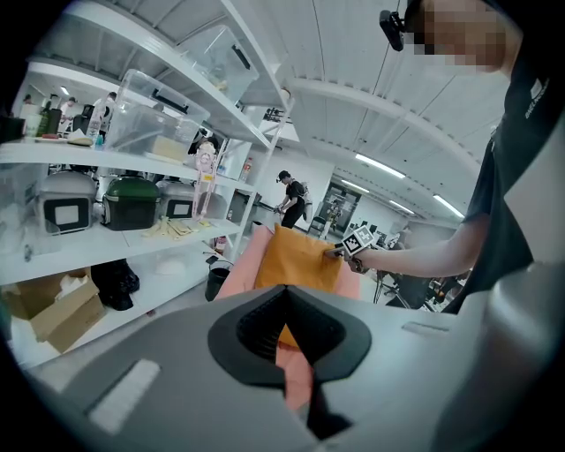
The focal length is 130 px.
As for point x=211, y=177 and point x=217, y=190, the farther away is point x=217, y=190.
Point x=311, y=125 is at a depth of 2.78 m.
From the camera's viewpoint, the farther of point x=299, y=227 and point x=351, y=121 is point x=299, y=227.
The depth of point x=318, y=209 is 4.40 m.
Looking through the camera, point x=342, y=225 is about 4.48 m away.
